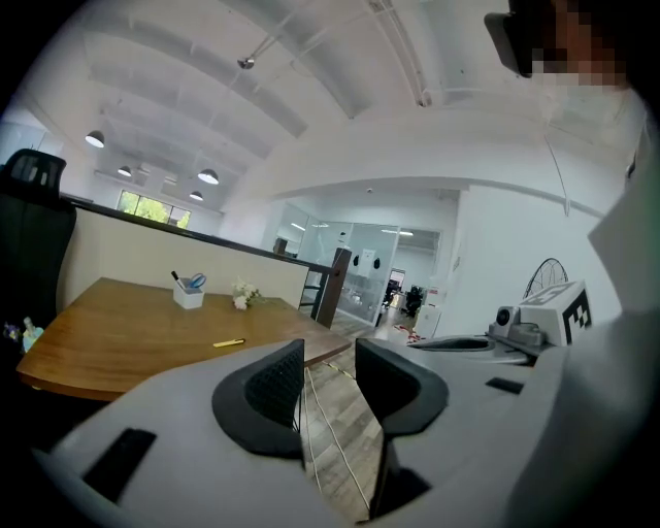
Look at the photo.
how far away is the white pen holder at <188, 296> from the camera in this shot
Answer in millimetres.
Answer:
The camera is 458 millimetres from the white pen holder at <188, 296>.
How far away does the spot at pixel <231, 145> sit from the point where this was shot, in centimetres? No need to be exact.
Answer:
Looks like 318 centimetres.
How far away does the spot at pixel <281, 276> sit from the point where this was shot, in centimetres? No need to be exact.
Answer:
Looks like 107 centimetres.
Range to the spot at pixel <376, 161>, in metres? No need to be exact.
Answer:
1.67 metres from the camera.
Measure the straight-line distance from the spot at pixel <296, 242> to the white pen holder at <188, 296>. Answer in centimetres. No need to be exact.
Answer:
That's roughly 400 centimetres.
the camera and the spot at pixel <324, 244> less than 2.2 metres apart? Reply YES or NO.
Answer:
NO
